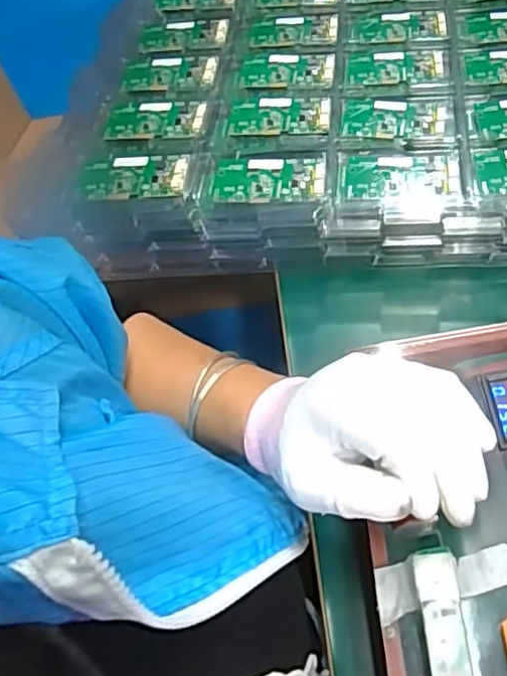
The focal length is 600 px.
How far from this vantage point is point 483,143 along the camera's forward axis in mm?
479

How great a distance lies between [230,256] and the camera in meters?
0.545

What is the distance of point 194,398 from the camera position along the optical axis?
40.8 cm

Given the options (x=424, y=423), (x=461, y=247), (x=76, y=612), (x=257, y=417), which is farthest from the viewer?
(x=461, y=247)

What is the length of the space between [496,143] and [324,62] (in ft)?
0.647

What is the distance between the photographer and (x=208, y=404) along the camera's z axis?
0.395 m

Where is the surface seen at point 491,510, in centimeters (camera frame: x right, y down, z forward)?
(13.3, 9.2, 34.3)

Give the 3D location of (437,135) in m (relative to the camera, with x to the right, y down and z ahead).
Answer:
(0.161, -0.180, 0.492)

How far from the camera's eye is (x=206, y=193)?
518mm

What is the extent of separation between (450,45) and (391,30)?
6.9cm

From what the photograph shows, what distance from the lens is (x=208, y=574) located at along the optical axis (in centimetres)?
28.5

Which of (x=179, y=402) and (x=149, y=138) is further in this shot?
(x=149, y=138)

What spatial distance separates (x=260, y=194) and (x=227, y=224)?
0.037 meters

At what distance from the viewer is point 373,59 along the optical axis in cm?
55.3

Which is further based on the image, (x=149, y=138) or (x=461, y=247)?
(x=149, y=138)

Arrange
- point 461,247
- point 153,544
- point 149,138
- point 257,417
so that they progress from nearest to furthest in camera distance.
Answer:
point 153,544
point 257,417
point 461,247
point 149,138

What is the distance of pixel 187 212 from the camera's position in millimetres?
515

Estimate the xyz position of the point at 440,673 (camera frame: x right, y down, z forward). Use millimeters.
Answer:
(87, 145, 298)

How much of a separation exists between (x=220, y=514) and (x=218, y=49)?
0.481 m

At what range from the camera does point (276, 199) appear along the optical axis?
49.7cm

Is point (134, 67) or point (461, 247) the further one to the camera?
point (134, 67)

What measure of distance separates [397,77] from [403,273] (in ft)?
0.640

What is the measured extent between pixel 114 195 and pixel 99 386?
0.271 metres
